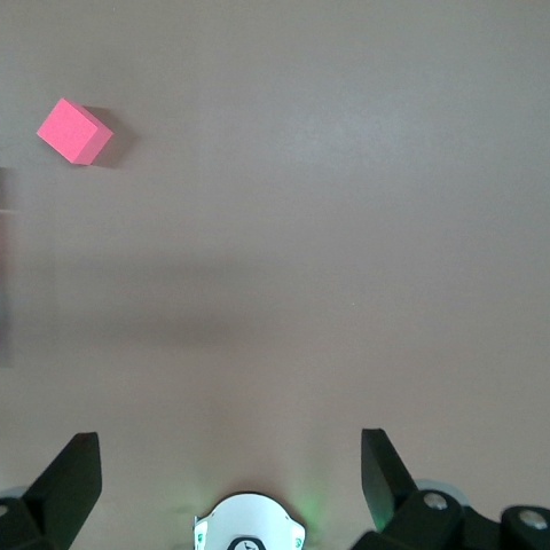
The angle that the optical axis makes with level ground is 78 deg.
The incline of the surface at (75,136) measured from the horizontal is 0 deg.
